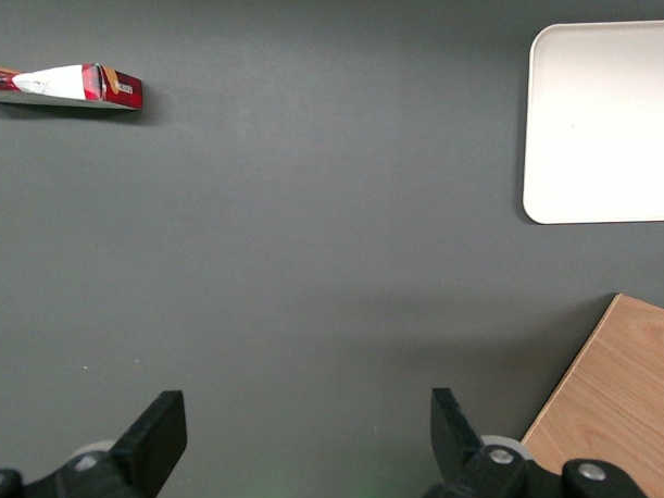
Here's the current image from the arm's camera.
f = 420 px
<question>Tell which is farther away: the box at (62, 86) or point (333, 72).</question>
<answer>Point (333, 72) is more distant.</answer>
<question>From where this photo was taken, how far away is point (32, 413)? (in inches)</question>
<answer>About 26.5 in.</answer>
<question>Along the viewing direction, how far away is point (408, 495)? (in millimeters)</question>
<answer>Roughly 691 mm.</answer>
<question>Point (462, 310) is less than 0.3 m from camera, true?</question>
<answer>No</answer>
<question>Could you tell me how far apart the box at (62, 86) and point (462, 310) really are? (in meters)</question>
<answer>~0.598 m</answer>
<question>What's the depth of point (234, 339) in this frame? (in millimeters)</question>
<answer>649 mm.</answer>
